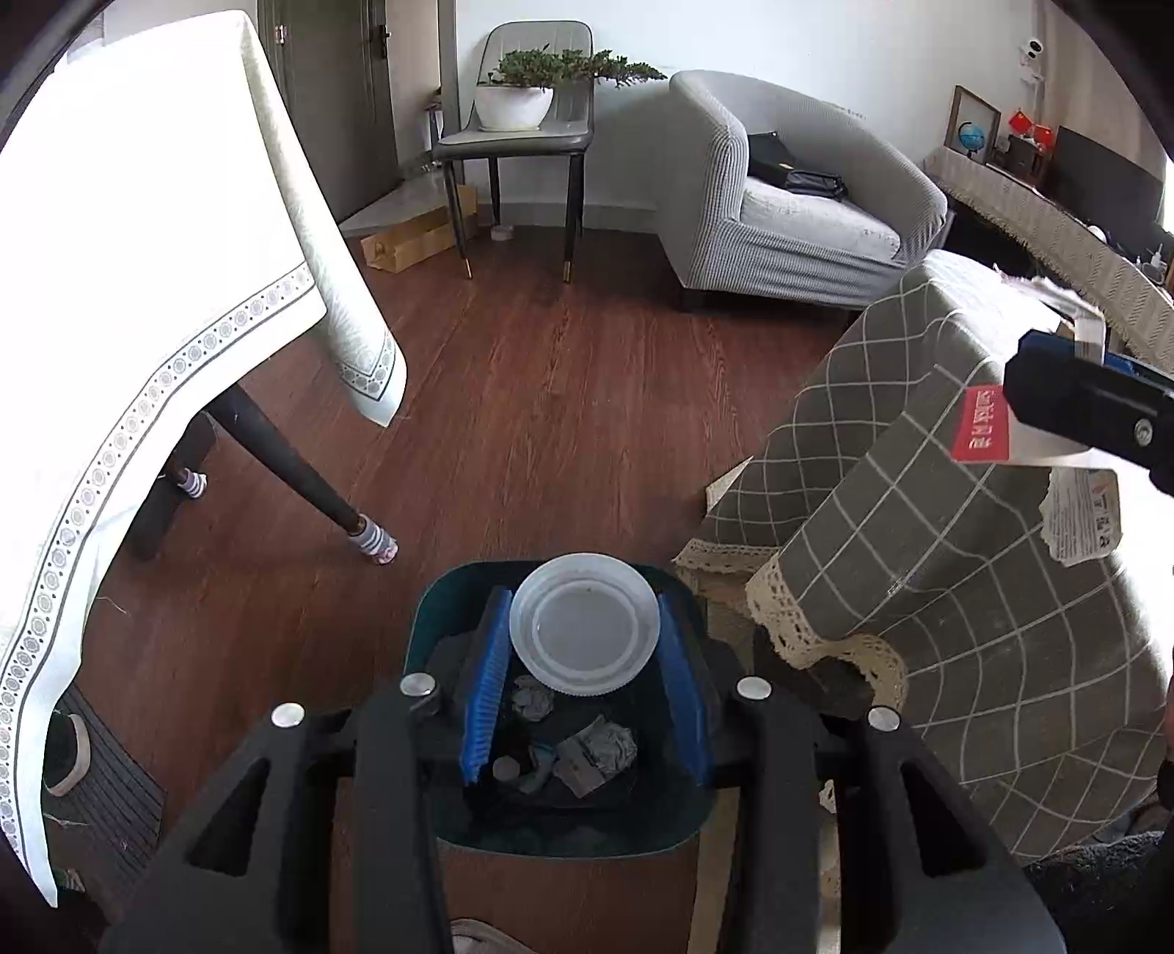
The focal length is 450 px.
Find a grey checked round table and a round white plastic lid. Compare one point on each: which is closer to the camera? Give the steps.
Grey checked round table: pixel (954, 529), depth ≈ 15.5 cm
Round white plastic lid: pixel (585, 632), depth ≈ 11.9 cm
Depths: 11.9 < 15.5
Closer: round white plastic lid
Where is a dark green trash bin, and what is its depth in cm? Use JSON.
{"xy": [439, 624], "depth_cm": 34.6}
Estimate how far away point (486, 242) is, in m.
1.393
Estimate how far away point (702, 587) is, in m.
0.581
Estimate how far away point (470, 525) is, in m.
0.695
